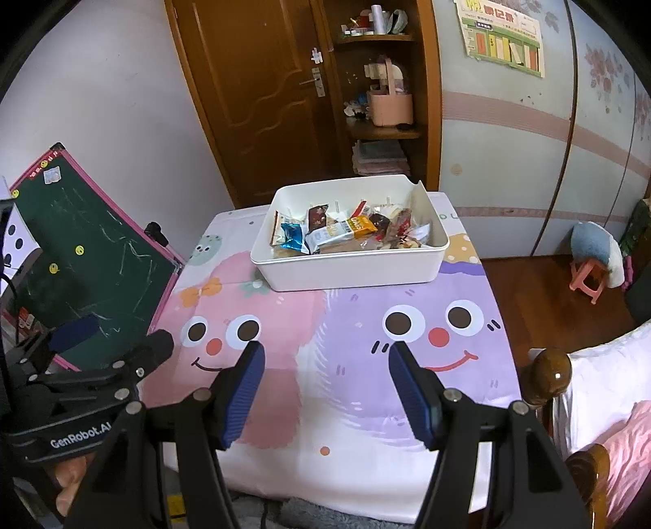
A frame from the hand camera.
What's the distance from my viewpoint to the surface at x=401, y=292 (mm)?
393 mm.
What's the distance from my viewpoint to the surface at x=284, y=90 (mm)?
1128 mm.
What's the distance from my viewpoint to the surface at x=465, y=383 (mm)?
275 mm.
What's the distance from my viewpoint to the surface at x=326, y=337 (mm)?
364 mm.
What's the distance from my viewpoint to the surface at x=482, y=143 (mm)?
738 mm.
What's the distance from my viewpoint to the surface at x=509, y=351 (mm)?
285 mm.
